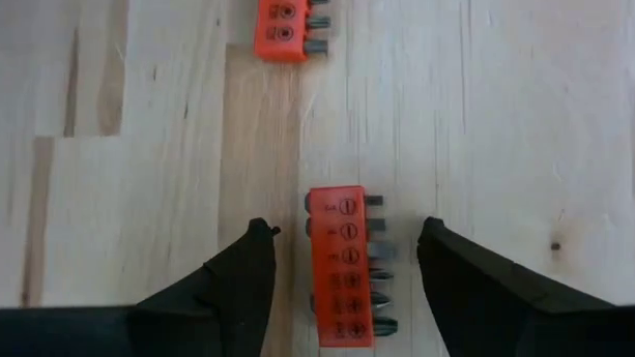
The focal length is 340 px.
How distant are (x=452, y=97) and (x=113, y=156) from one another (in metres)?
0.12

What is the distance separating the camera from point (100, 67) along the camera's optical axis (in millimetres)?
121

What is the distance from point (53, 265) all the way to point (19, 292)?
0.054ft

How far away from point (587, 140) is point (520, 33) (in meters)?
0.04

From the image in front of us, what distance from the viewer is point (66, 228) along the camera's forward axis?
12.0 centimetres

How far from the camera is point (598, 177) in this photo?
0.10m

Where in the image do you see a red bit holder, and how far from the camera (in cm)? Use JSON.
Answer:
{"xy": [344, 268], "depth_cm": 9.9}

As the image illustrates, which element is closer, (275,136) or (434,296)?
(434,296)

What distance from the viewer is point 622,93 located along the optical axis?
10.6cm

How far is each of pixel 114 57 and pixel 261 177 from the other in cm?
7.0

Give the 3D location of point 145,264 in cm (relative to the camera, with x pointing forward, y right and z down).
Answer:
(11.6, -6.0, 3.0)

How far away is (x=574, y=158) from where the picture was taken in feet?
0.35

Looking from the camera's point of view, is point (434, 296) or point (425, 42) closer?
point (434, 296)

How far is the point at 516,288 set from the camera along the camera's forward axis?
63 mm

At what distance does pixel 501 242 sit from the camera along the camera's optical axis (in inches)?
4.21

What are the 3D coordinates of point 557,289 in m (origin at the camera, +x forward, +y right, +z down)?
(0.063, 0.046, 0.021)

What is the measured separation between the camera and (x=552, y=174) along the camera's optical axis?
10.7 cm
